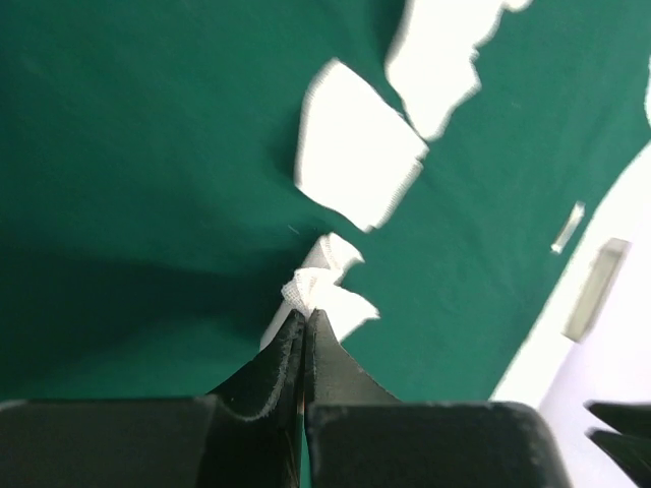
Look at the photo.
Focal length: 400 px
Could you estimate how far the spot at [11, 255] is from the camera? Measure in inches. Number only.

3.7

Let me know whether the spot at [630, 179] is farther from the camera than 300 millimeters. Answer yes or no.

yes

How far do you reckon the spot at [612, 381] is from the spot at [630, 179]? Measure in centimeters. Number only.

49.4

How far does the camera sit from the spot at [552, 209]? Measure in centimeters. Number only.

38.4

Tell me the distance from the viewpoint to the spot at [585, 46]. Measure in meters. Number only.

0.281

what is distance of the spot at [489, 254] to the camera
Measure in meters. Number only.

0.314

